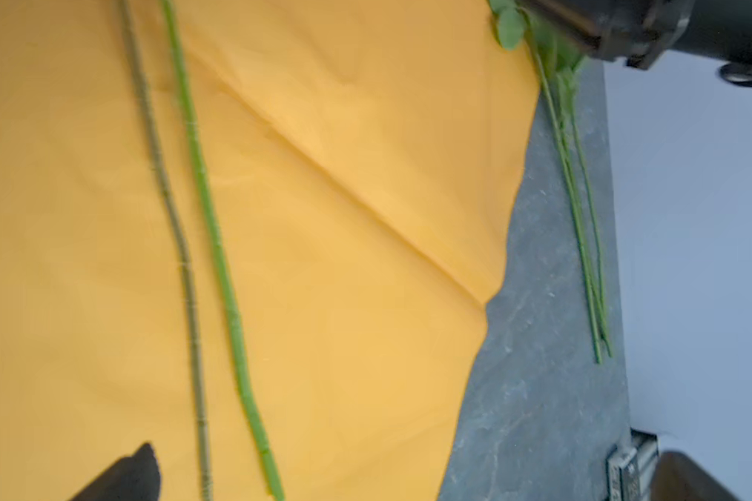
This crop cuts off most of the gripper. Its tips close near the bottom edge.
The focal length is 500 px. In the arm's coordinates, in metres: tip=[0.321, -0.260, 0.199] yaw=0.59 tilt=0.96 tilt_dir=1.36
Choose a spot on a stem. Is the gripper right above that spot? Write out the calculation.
Stem: pixel (241, 364)
Spot straight below the gripper: (84, 372)
Error right in the picture ≈ 0.073 m
Error up in the picture ≈ -0.004 m
Picture right, in the arm's axes = (cos(yaw), sin(yaw)) = (cos(0.59), sin(0.59)) = (0.831, 0.556)
Picture up, in the arm's axes = (-sin(yaw), cos(yaw)) = (-0.556, 0.831)
Move = error right × picture right + error up × picture up = 0.073 × (0.831, 0.556) + (-0.004) × (-0.556, 0.831) = (0.063, 0.037) m
Goal = tip + move = (0.321, -0.260) + (0.063, 0.037) = (0.384, -0.223) m
Distance to move = √(0.063² + 0.037²) = 0.073 m
Lined up (within 0.02 m)? 0.073 ≥ 0.02, so no
